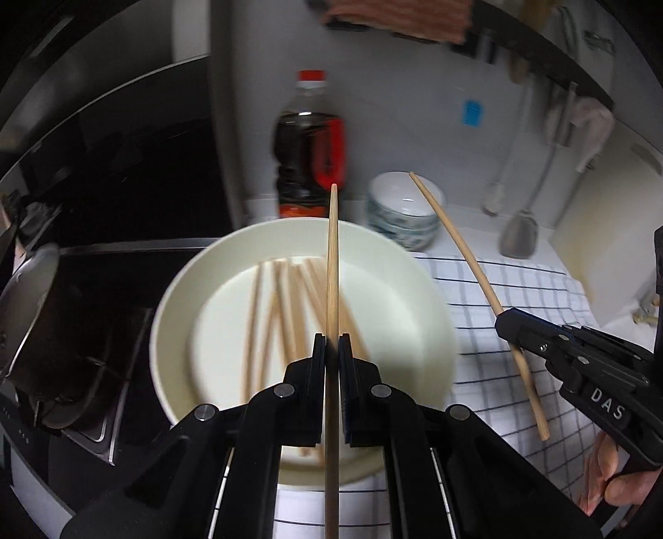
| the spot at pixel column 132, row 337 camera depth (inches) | 10.4 |
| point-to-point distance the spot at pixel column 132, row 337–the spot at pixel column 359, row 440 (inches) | 13.6 |
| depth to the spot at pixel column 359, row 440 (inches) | 2.6 |
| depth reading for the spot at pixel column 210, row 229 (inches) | 14.9 |
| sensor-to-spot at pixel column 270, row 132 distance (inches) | 13.6 |
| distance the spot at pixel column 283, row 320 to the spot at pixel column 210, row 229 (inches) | 8.5 |
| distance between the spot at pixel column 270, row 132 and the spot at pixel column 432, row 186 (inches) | 10.5 |
